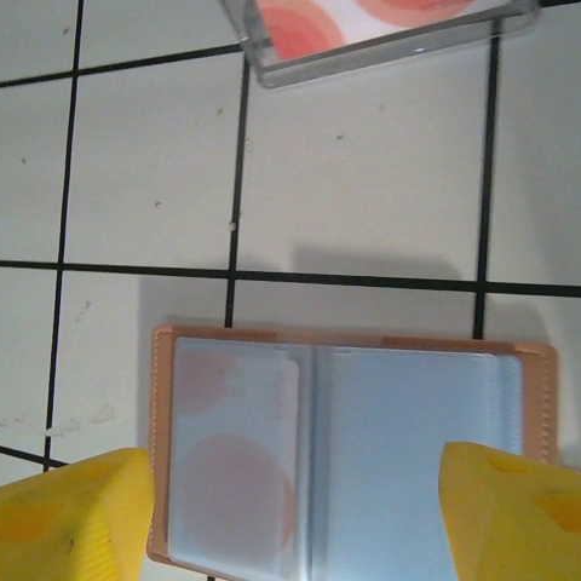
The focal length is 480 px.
tool tip to the card holder at (298, 441):
0.093 m
tool tip to the pink-white card at (305, 27):
0.159 m
